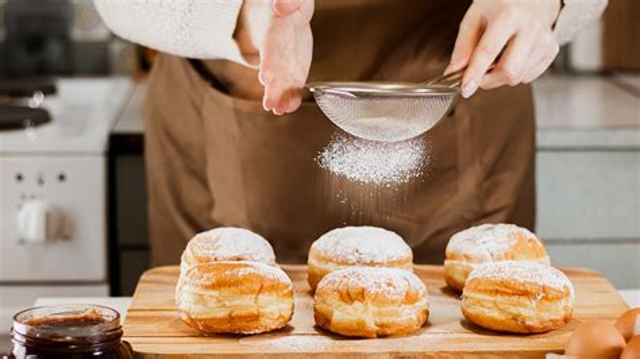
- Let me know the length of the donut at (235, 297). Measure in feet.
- 0.3 feet end to end.
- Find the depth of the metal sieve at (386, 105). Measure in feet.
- It's about 4.8 feet away.
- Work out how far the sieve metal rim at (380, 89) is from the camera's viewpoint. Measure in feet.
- I'd estimate 4.8 feet.
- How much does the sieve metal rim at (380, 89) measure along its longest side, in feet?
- Approximately 0.4 feet.
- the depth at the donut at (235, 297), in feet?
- Around 4.6 feet.
